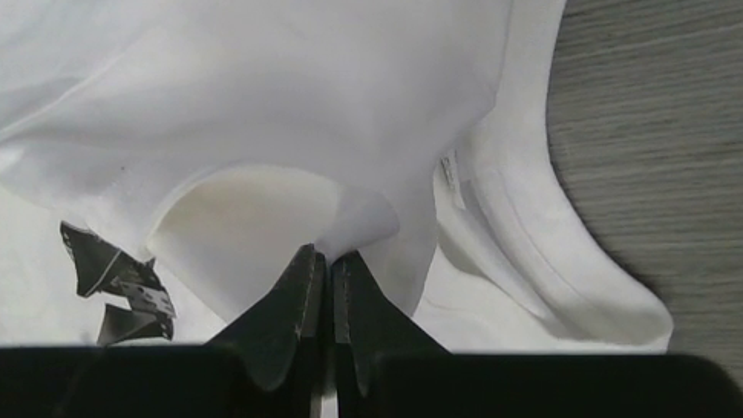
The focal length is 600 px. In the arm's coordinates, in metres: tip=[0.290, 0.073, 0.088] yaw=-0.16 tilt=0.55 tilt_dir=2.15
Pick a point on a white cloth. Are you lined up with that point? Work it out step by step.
White cloth: pixel (207, 42)
Spot straight below the gripper: (356, 220)
Offset right in the picture ≈ -0.071 m
Offset up in the picture ≈ 0.033 m
Picture right, in the arm's axes = (cos(yaw), sin(yaw)) = (cos(-0.16), sin(-0.16)) = (0.987, -0.159)
Picture up, in the arm's axes = (-sin(yaw), cos(yaw)) = (0.159, 0.987)
Move = offset right · picture right + offset up · picture up = -0.071 · (0.987, -0.159) + 0.033 · (0.159, 0.987) = (-0.065, 0.044) m
Goal = tip + move = (0.290, 0.073) + (-0.065, 0.044) = (0.225, 0.117) m
Distance to move = √((-0.065)² + 0.044²) = 0.078 m
Lined up (within 0.02 m)? 0.078 ≥ 0.02, so no
